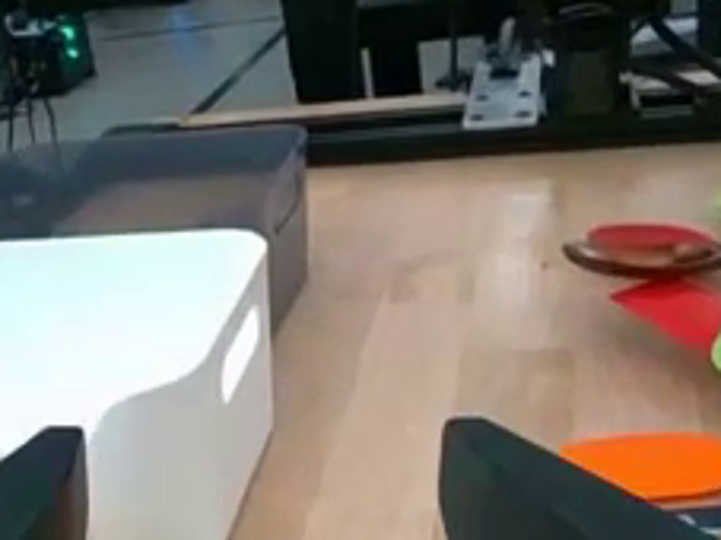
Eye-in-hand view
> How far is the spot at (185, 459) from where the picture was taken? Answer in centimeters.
33.5 cm
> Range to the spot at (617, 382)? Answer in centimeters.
44.7 cm
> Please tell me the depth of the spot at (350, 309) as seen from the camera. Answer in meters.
0.538 m
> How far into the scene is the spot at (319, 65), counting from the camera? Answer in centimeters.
111.4 cm
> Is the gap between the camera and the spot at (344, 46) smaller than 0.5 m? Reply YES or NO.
NO
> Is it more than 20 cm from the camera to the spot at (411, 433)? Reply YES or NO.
YES
